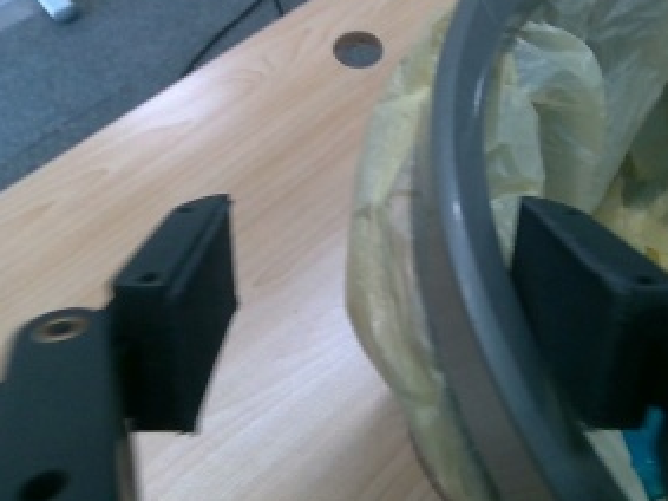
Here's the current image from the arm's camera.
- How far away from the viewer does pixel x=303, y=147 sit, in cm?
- ~45.1cm
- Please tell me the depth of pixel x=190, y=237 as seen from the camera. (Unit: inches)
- ~3.5in
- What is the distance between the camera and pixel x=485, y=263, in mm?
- ~84mm
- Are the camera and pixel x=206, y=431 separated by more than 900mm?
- nope
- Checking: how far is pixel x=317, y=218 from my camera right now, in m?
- ~0.421m
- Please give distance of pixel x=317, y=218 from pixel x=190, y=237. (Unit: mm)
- ~332mm
